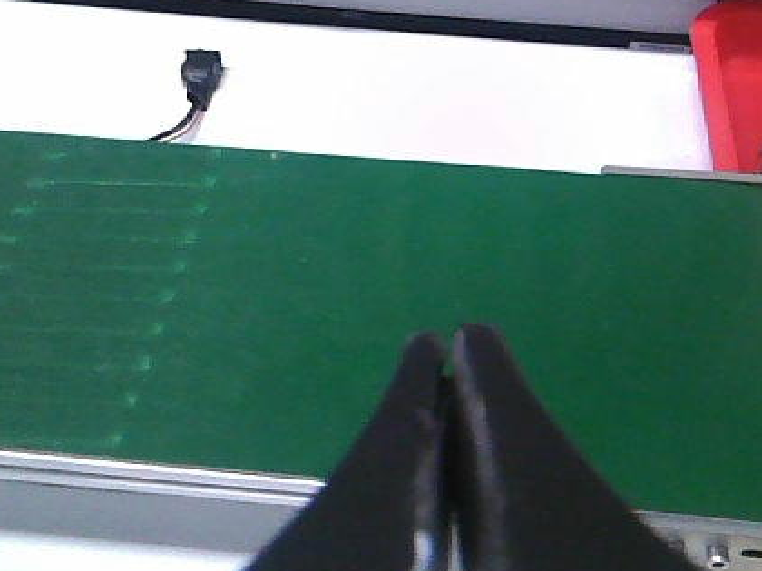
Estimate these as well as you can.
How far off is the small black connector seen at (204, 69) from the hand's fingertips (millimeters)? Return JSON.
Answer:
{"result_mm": 437}
